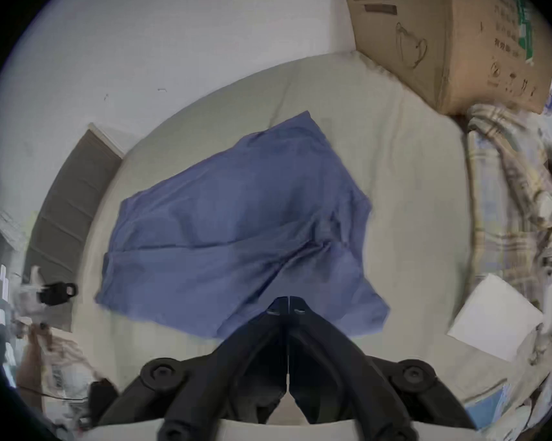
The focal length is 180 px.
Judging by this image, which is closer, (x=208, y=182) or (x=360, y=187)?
(x=360, y=187)

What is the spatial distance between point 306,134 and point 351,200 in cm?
14.9

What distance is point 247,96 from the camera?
50.9cm

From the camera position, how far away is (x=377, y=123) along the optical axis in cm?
27.1

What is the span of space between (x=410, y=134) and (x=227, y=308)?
39.3cm

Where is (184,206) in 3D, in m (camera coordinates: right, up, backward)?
(-0.186, 0.028, -0.342)

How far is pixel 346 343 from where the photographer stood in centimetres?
5.9

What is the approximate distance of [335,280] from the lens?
0.599 feet

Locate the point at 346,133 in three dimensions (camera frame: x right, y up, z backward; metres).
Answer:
(0.122, 0.153, -0.282)

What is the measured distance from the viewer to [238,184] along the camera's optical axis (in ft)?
1.01

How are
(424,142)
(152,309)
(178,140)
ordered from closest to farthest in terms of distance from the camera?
(424,142) → (152,309) → (178,140)

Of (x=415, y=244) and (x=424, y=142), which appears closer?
(x=415, y=244)

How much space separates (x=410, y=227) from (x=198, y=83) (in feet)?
3.23

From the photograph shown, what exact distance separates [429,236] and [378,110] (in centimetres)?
27.0

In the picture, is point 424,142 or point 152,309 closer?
point 424,142

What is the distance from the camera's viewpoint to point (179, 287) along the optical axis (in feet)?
0.84

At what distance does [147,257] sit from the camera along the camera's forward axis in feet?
1.06

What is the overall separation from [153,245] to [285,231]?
292 millimetres

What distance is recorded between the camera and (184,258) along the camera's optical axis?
277mm

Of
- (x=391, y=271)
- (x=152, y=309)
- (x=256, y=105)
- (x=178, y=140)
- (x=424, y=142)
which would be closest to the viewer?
(x=391, y=271)

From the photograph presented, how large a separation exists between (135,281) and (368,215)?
1.481 ft

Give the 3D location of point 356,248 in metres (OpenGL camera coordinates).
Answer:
(0.094, -0.033, -0.198)

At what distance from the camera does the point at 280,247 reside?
221 millimetres
